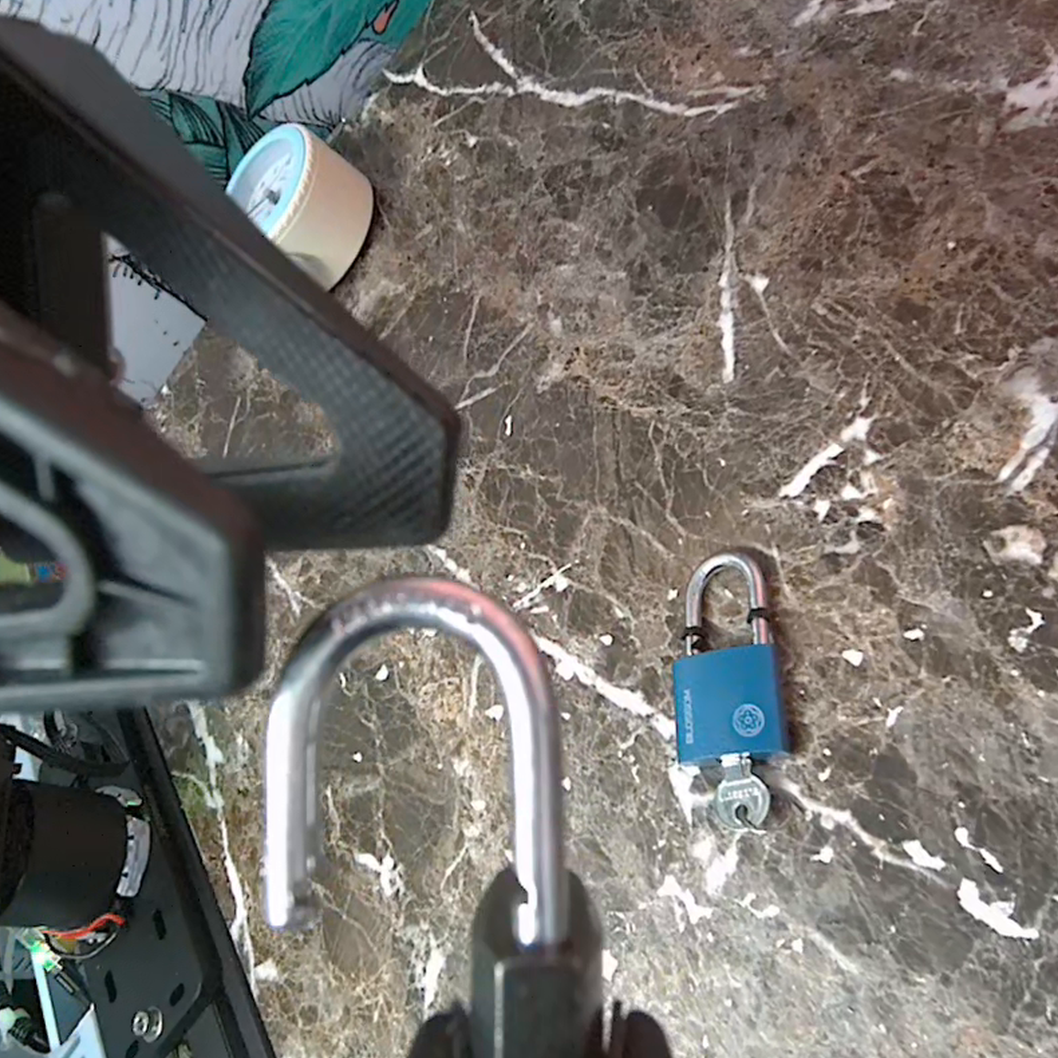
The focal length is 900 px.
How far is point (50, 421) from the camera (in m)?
0.065
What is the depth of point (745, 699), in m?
0.300
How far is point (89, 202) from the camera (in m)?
0.105
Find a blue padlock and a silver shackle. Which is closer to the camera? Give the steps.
Blue padlock: at (729, 699), depth ≈ 30.2 cm
Silver shackle: at (398, 604), depth ≈ 8.5 cm
Depths: 8.5 < 30.2
Closer to the camera: silver shackle
